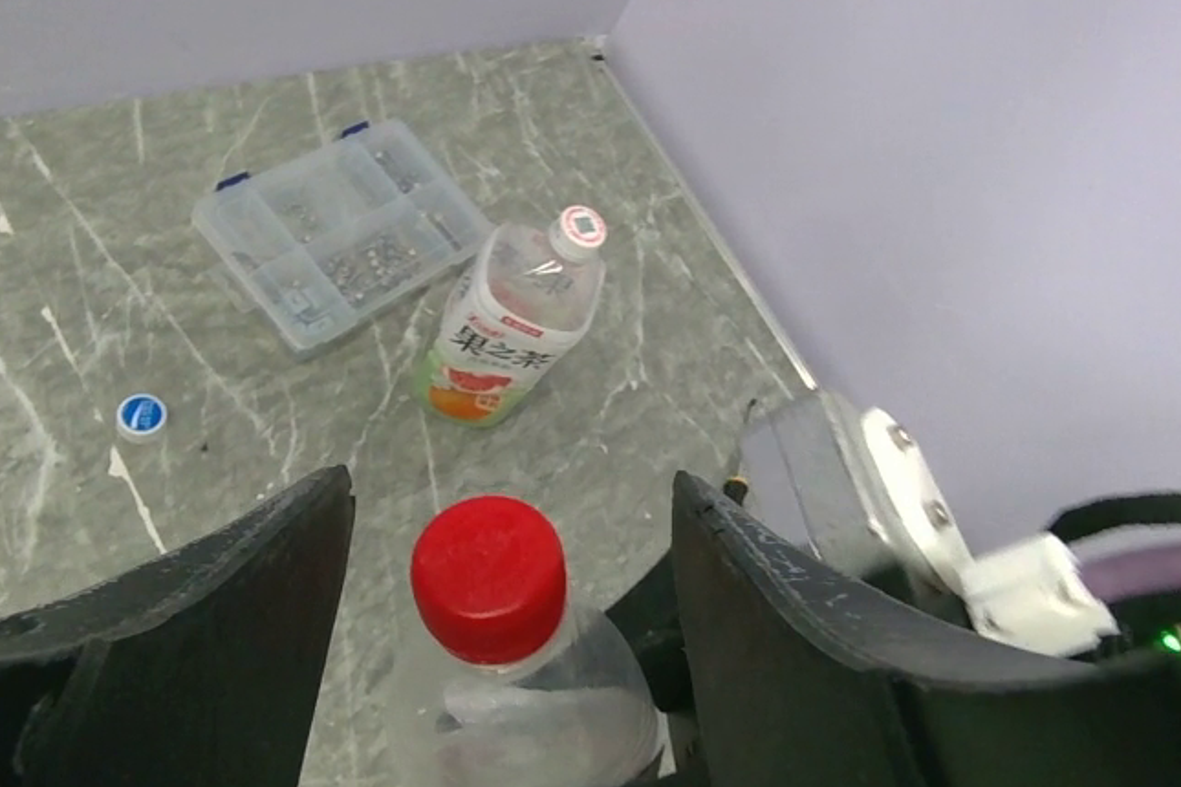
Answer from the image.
1. the depth at the white cap at pixel x=581, y=226?
(A) 863 mm (B) 245 mm (C) 460 mm
C
2. the depth at the red cap at pixel x=489, y=568?
(A) 81 mm (B) 306 mm (C) 158 mm (D) 42 mm
C
3. How broad is the red cap at pixel x=489, y=568?
(A) 19 mm (B) 31 mm
B
4. What is the true 3D distance from the red cap at pixel x=489, y=568 to the white cap at pixel x=581, y=226?
(A) 627 mm (B) 331 mm
B
